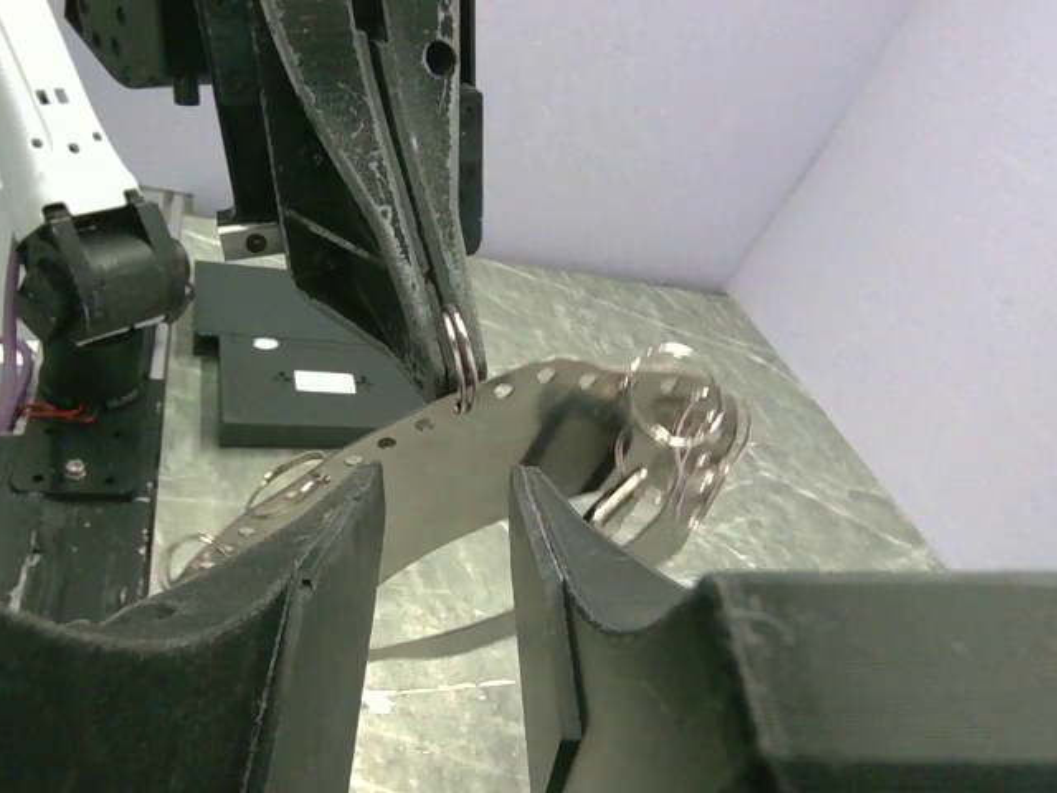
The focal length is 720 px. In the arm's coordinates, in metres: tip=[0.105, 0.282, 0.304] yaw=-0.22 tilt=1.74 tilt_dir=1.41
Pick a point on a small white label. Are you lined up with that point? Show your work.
Small white label: pixel (314, 380)
Going straight down, the gripper lands at: (433, 515)
Gap right in the image ≈ -0.044 m
Gap up in the image ≈ 0.335 m
Image right, in the arm's axes = (cos(yaw), sin(yaw)) = (cos(-0.22), sin(-0.22)) = (0.976, -0.218)
Image up, in the arm's axes = (-sin(yaw), cos(yaw)) = (0.218, 0.976)
Move = gap right * image right + gap up * image up = -0.044 * (0.976, -0.218) + 0.335 * (0.218, 0.976) = (0.030, 0.337) m
Target = tip + move = (0.105, 0.282) + (0.030, 0.337) = (0.135, 0.619) m
Length of the move = sqrt(0.030^2 + 0.337^2) = 0.338 m
Lined up (within 0.02 m)? 0.338 >= 0.02, so no
